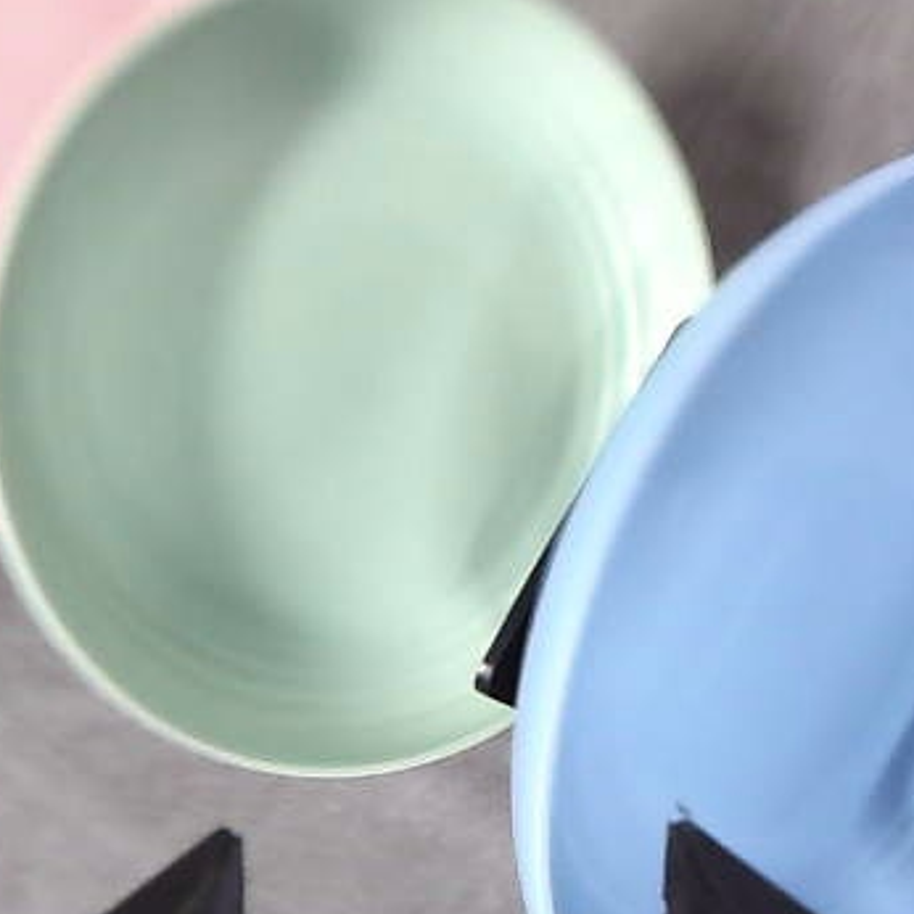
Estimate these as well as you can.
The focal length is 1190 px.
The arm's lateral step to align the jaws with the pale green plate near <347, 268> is 2.5 cm left.
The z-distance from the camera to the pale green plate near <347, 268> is 30.0 cm.
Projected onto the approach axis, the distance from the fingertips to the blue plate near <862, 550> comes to 13.9 cm.
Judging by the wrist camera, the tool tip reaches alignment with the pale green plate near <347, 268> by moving up.
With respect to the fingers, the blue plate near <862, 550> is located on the right.
